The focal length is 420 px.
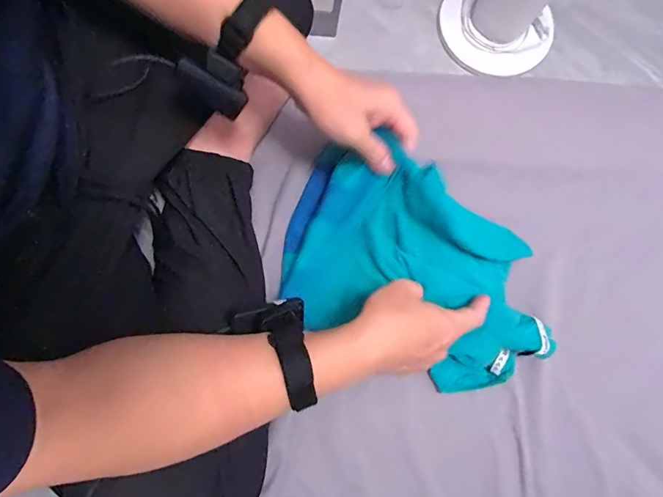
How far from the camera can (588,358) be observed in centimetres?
49.2

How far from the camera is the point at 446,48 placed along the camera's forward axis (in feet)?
3.61

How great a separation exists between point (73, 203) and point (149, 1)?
0.18 meters

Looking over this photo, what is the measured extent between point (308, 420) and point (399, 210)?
0.776 feet

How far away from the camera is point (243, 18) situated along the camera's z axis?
353 millimetres

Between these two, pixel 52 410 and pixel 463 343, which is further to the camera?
pixel 463 343

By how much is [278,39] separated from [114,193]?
0.21 meters

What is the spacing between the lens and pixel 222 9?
1.141 ft

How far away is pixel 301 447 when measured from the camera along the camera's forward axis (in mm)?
431

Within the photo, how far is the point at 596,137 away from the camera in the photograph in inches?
21.85

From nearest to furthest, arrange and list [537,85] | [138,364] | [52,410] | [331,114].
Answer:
[52,410], [138,364], [331,114], [537,85]

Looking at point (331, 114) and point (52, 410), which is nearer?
point (52, 410)

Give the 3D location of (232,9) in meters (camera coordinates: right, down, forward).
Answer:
(-0.085, -0.202, 0.349)

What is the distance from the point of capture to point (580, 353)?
19.41 inches

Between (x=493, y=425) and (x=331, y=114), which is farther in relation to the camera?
(x=493, y=425)

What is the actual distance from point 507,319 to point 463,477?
171 mm

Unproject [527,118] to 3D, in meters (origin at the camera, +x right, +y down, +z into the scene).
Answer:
(0.245, -0.165, 0.553)

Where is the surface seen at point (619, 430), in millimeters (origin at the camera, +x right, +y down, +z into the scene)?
(302, 192, 471)

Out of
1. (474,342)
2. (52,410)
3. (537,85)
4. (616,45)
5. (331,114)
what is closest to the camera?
(52,410)

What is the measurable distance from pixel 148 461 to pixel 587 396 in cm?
44.6

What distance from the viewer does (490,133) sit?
0.54 meters

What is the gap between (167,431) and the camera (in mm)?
272

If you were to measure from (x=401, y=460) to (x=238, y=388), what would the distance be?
0.24m
